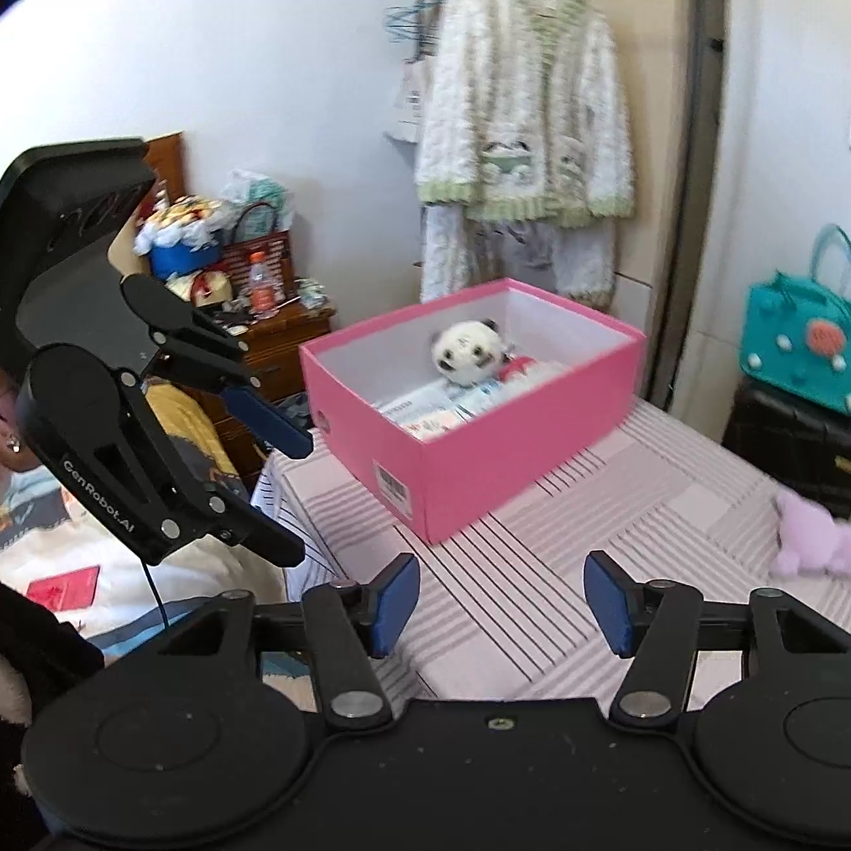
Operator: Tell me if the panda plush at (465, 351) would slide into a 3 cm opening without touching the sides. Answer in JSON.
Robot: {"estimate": false}
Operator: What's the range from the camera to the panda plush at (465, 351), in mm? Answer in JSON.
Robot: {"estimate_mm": 511}
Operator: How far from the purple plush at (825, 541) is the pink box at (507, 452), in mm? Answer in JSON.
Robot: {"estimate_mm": 298}
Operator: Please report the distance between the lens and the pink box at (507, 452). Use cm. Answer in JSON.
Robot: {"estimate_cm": 40.1}
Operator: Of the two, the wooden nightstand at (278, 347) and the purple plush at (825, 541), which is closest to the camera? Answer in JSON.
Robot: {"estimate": "purple plush"}
